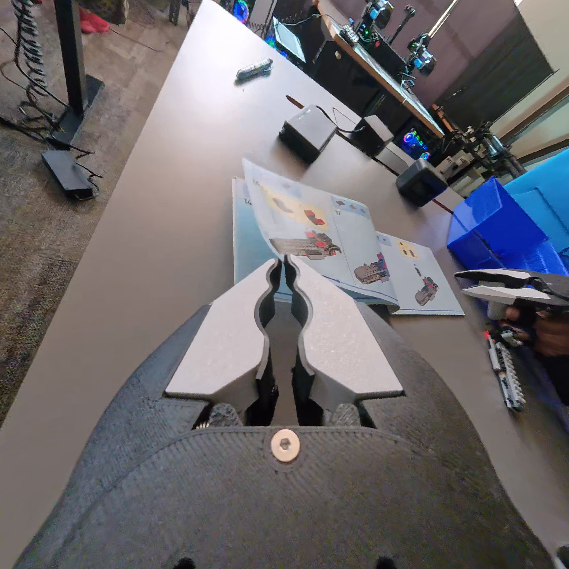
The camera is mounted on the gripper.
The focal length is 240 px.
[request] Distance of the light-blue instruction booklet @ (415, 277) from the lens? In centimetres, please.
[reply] Its depth is about 34.3 cm.
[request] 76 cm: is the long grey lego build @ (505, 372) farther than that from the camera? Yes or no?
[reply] no
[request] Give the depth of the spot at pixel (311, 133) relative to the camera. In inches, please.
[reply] Looks like 12.7 in.
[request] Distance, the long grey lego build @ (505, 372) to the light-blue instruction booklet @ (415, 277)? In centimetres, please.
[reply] It comes to 18.0 cm.
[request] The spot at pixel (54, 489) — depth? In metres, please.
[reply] Its depth is about 0.093 m.
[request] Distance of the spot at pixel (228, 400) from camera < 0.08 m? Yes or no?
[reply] yes
